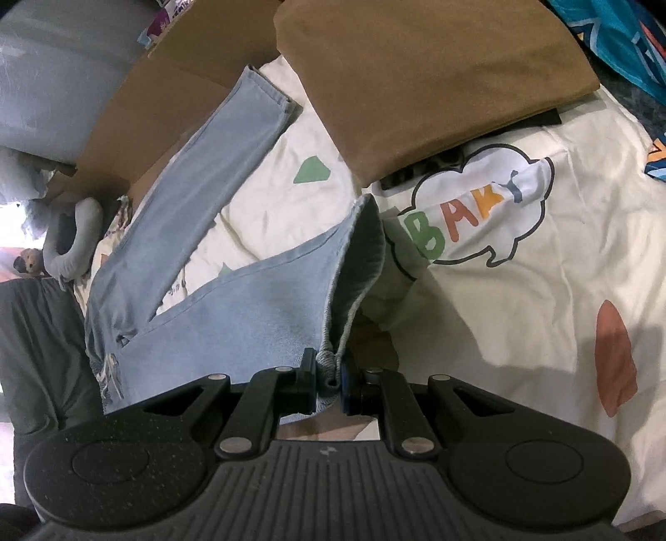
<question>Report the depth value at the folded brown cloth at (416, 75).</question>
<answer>21.8 centimeters</answer>
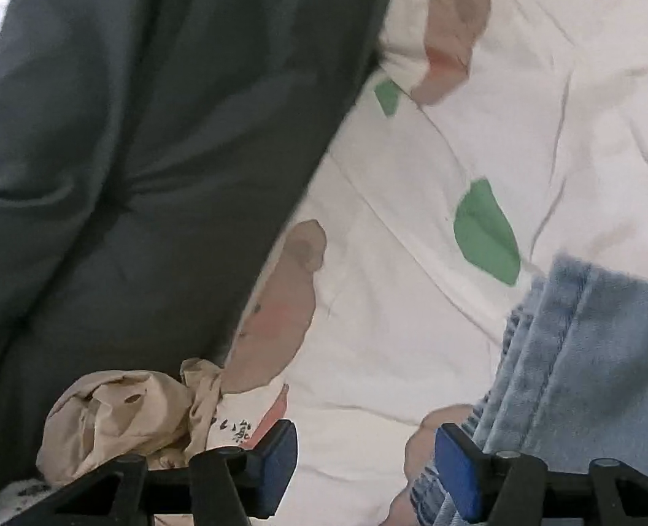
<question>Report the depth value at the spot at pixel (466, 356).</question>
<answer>28.9 centimeters</answer>
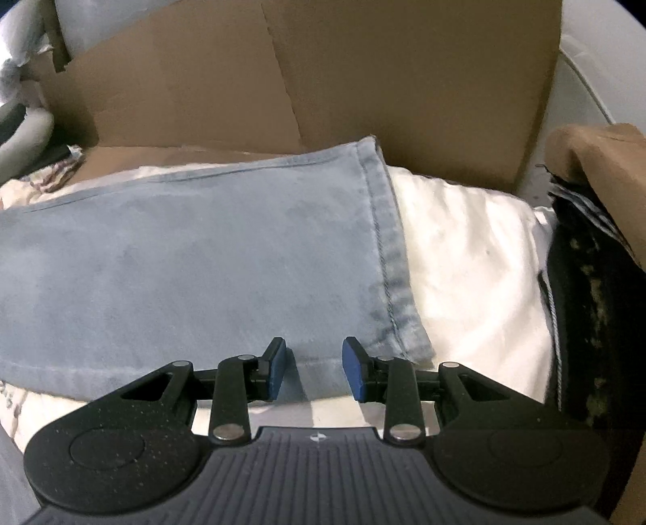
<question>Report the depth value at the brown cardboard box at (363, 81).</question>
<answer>21.1 centimeters</answer>
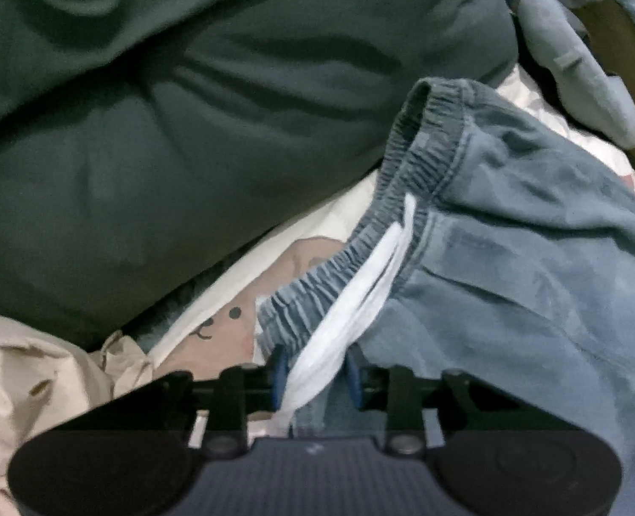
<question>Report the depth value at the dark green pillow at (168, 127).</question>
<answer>16.5 centimeters</answer>
